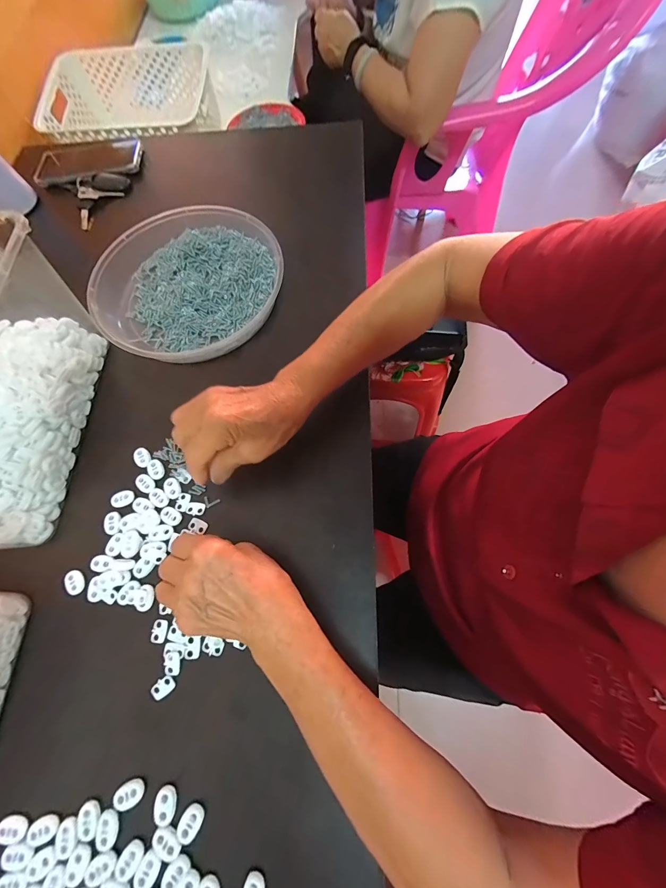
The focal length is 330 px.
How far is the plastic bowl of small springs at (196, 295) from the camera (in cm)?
41.5
